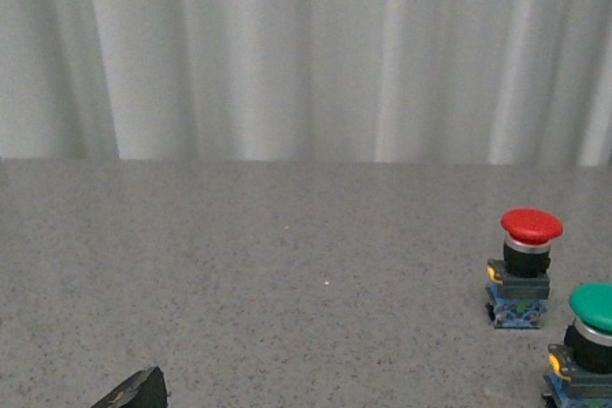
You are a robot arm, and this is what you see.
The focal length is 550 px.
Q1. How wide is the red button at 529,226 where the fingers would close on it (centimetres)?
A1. 4 centimetres

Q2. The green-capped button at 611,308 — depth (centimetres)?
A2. 27 centimetres

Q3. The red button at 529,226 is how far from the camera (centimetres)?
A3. 34 centimetres

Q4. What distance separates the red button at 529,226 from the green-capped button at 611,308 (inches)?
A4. 4 inches

